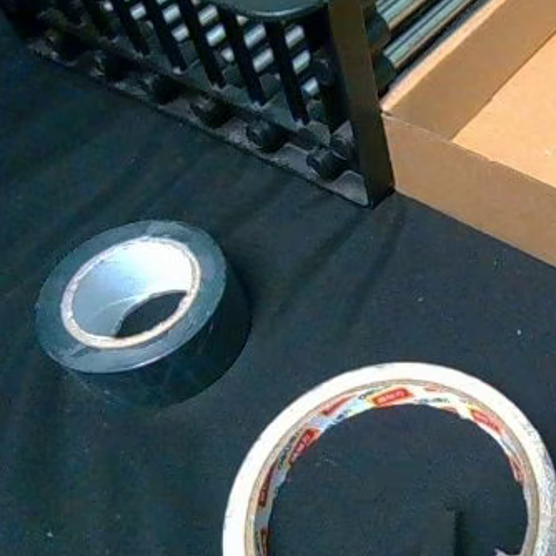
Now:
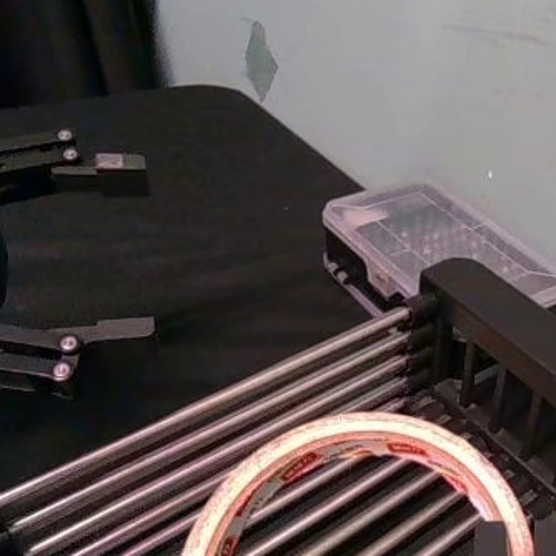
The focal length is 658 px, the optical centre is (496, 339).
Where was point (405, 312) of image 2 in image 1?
out of view
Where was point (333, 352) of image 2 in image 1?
out of view
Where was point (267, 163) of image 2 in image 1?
out of view
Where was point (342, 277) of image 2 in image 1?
out of view
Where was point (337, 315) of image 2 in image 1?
out of view
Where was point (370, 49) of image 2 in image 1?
out of view
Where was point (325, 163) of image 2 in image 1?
out of view
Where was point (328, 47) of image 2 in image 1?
out of view
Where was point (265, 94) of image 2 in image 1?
out of view
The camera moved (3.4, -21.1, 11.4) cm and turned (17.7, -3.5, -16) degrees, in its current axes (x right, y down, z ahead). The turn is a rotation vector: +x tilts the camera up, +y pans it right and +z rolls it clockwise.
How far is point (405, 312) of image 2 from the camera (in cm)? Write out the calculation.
Match in image 1: out of view, so can't triangulate
Depth: about 32.3 cm
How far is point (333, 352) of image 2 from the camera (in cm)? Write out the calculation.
Match in image 1: out of view, so can't triangulate
Depth: about 29.9 cm
